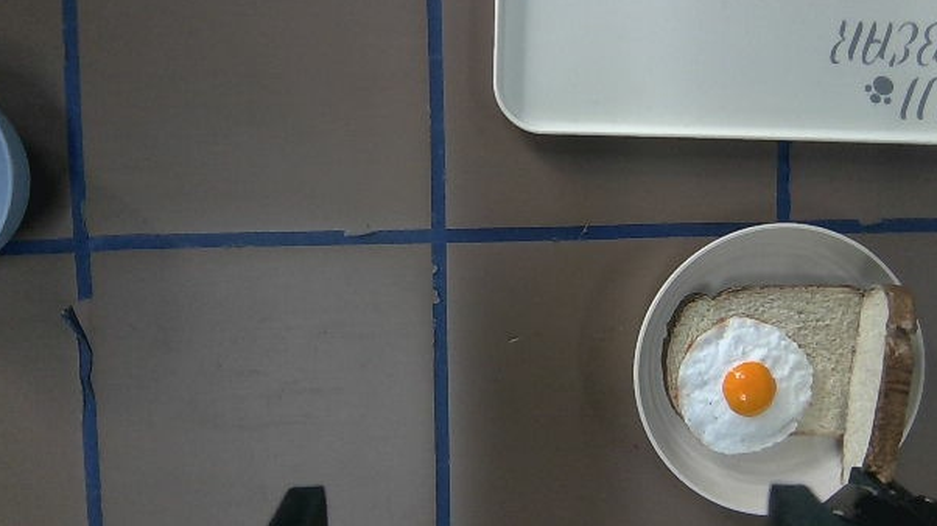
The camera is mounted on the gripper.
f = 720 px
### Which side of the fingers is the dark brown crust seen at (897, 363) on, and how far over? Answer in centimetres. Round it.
Looks like 24 cm to the right.

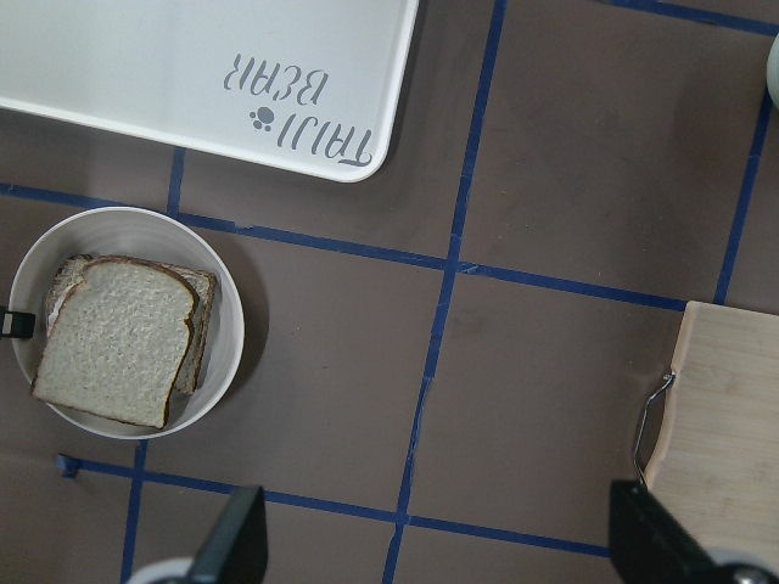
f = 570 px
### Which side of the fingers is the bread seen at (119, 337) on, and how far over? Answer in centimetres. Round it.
Looks like 24 cm to the left.

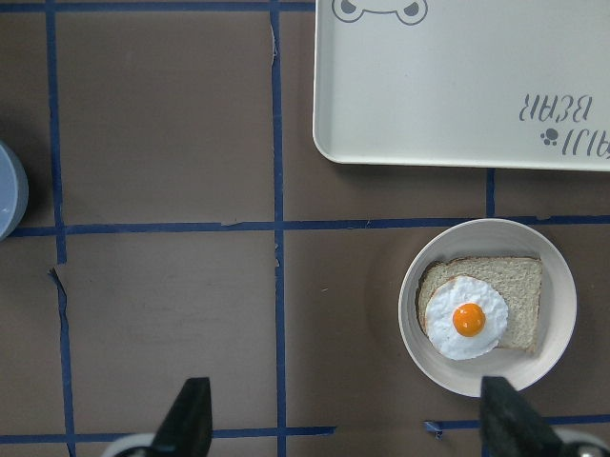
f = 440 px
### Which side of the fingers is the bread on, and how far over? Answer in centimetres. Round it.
Looks like 22 cm to the right.

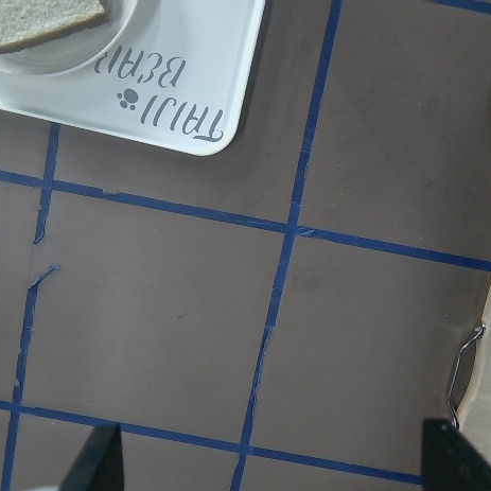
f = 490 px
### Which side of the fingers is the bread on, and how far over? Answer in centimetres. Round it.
Looks like 21 cm to the left.

